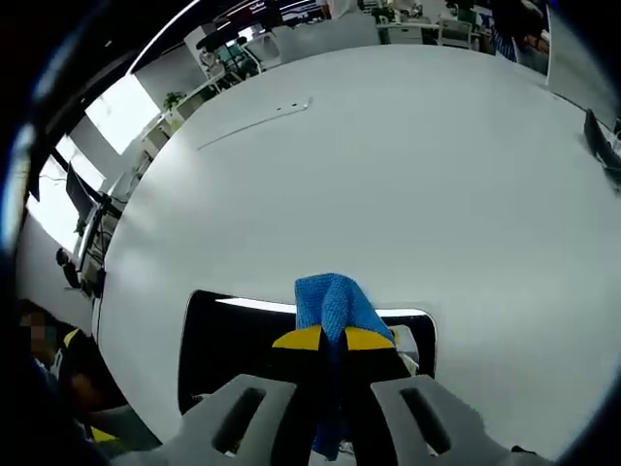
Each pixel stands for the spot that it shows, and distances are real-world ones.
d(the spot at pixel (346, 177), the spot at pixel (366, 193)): 3.0 centimetres.
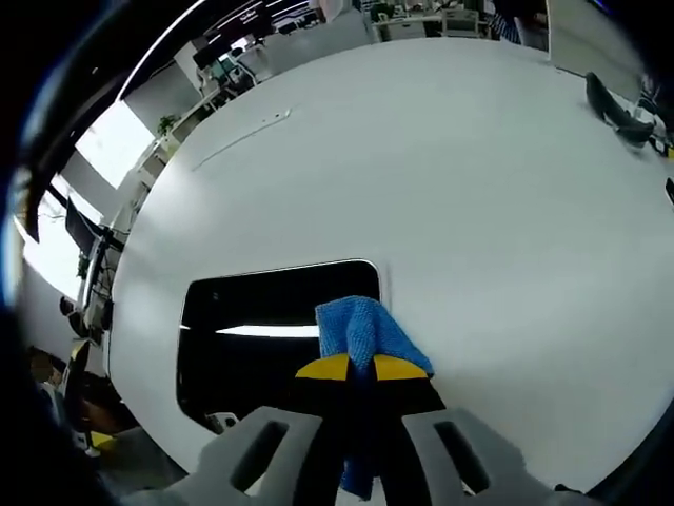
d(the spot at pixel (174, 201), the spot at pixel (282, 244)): 37.5 centimetres.
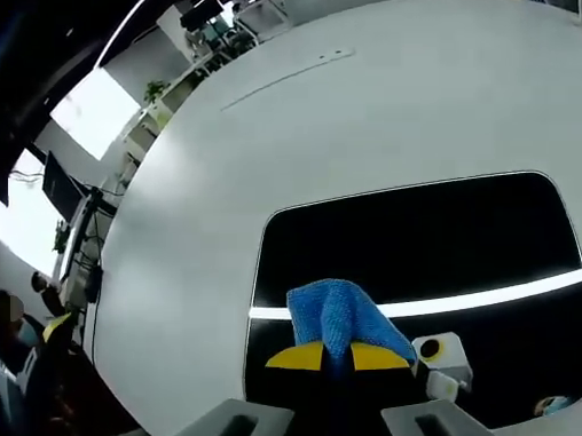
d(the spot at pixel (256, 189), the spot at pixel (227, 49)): 335.7 centimetres.
